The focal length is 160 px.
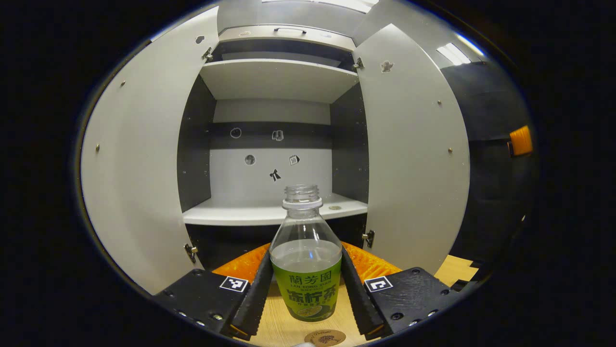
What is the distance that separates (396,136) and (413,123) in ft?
0.175

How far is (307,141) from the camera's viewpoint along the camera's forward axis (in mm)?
589

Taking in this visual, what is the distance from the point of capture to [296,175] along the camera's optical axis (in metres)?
0.587

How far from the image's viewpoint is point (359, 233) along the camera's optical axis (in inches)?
16.16

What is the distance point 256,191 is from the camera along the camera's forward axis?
1.790 feet

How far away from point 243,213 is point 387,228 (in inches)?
13.00

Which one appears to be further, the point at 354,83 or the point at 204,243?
the point at 354,83

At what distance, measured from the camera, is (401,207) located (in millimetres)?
276

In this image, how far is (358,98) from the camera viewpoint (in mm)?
402

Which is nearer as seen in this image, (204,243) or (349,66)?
(204,243)

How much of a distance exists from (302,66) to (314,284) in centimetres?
49.8

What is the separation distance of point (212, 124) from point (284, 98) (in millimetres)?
297

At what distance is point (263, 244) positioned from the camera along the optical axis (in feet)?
1.692

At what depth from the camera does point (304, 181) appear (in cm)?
60.0

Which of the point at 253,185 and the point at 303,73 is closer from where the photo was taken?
the point at 303,73

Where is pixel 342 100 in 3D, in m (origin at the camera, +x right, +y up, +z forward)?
(0.116, 0.315, 0.500)

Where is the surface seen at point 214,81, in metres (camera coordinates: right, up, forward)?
(-0.299, 0.335, 0.321)

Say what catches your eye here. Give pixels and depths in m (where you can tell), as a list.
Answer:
- open cabinet (274, 79): 0.388 m
- round brown coaster (325, 337)
